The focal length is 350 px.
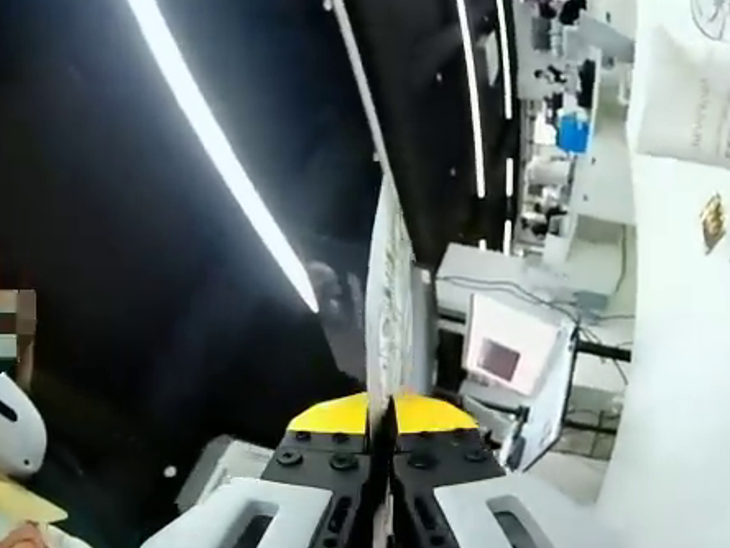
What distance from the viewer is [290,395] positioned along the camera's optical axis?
3014mm

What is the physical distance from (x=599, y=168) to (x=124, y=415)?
3.75 metres

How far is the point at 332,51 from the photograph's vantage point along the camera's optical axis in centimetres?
251.2

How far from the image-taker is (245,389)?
2573mm

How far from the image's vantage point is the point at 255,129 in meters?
2.27

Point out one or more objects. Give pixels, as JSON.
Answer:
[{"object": "thin flat sheet", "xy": [387, 287]}, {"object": "white tube", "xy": [725, 122]}]

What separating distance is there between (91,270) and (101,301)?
0.19 metres

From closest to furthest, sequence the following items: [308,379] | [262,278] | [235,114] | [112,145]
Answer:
[112,145] → [235,114] → [262,278] → [308,379]

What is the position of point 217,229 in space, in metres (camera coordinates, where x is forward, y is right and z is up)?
(2.132, -0.967, 0.275)

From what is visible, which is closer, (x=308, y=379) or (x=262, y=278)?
(x=262, y=278)

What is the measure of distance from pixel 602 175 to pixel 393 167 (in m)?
2.19

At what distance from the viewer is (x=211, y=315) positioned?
2.22m

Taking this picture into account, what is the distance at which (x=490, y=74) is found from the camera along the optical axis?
15.570ft

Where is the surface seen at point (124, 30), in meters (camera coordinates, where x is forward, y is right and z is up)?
(1.195, -1.346, 1.265)

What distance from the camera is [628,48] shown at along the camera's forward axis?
1170 mm

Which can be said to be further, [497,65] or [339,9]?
[497,65]

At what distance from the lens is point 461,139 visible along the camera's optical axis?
467.2cm

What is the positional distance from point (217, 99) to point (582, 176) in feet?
9.51
